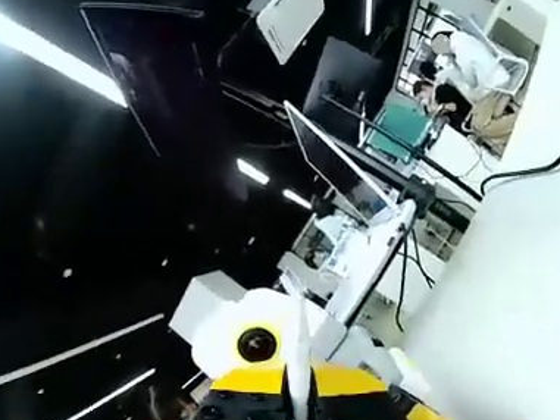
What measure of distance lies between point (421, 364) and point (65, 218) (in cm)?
319.9

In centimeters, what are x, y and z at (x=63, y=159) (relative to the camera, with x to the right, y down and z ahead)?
(-189.2, -47.1, 223.1)

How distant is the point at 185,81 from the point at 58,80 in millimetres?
2015

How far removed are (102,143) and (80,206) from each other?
686mm

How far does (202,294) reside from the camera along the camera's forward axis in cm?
502.1

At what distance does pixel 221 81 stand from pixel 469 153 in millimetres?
1840

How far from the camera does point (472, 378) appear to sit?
10.42 inches

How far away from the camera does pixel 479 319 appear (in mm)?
335

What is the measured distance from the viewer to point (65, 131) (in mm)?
2099

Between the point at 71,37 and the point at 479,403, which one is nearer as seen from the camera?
the point at 479,403

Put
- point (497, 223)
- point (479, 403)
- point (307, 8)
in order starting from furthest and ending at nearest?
point (307, 8)
point (497, 223)
point (479, 403)

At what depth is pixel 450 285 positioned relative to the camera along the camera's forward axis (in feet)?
1.675

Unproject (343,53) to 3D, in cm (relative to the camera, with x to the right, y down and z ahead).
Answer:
(38.9, -100.0, 177.6)

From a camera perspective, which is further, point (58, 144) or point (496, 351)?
point (58, 144)

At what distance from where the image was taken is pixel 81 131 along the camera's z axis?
2251mm

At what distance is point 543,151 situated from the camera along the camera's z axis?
14.91 inches

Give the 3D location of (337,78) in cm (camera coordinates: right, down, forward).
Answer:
(35.9, -84.9, 185.4)

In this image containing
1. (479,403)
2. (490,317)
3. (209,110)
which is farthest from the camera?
(209,110)

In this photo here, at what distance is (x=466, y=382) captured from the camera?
10.61 inches

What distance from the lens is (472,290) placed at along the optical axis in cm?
40.8

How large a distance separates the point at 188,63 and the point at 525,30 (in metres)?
3.419

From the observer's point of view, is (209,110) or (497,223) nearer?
(497,223)

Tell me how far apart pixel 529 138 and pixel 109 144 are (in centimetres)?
306.5
